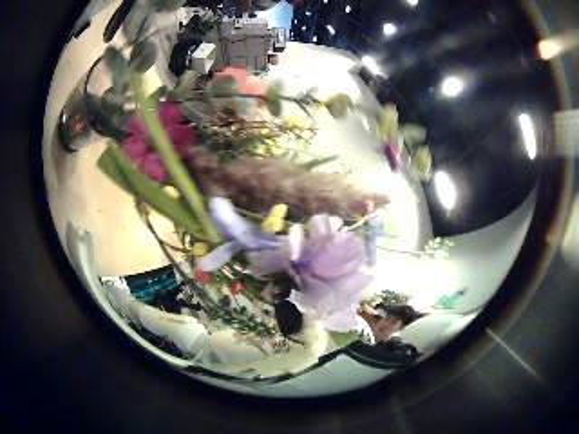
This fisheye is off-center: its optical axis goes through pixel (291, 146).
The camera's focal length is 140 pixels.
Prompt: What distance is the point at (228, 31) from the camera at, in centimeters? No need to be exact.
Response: That's 148cm.

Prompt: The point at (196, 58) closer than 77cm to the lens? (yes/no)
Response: No.

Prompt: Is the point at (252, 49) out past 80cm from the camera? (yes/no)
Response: Yes.

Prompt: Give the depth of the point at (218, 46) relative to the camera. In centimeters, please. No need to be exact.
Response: Estimated at 161cm.

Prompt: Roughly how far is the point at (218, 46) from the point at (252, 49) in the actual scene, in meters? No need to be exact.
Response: Around 0.55m, point to point.

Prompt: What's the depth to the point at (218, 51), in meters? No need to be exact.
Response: It's about 1.69m away.

